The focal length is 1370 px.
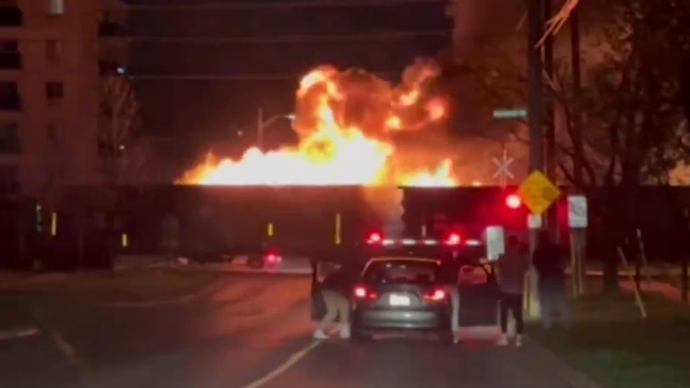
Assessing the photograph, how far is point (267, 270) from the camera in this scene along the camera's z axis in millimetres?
55062

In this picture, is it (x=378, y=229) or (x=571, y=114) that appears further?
(x=378, y=229)

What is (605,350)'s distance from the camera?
845 inches

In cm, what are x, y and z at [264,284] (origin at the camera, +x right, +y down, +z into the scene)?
(-272, 306, 4612)

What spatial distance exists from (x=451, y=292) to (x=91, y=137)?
5602 centimetres

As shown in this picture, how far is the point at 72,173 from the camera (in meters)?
74.1

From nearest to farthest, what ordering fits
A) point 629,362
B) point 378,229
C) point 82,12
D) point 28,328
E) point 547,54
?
point 629,362, point 28,328, point 547,54, point 378,229, point 82,12

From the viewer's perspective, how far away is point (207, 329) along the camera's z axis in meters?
28.2

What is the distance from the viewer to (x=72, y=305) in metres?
35.2

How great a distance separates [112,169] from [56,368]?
137ft

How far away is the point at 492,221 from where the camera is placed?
56531mm

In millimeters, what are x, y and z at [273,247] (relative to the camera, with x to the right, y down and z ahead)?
(-3031, 2238, 57594)

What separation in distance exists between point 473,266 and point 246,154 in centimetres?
4863

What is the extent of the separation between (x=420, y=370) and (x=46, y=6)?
61.6 meters

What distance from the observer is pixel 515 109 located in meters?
36.2

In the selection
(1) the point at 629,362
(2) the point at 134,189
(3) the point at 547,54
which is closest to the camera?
(1) the point at 629,362

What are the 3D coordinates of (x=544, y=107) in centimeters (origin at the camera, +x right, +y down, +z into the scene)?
(465, -202, 3181)

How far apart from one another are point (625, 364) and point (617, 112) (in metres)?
11.5

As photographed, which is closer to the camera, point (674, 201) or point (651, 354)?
point (651, 354)

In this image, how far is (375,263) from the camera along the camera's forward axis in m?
24.5

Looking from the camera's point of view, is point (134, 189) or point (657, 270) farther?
point (134, 189)

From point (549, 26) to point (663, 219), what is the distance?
22252 millimetres

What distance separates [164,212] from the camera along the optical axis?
6506 centimetres
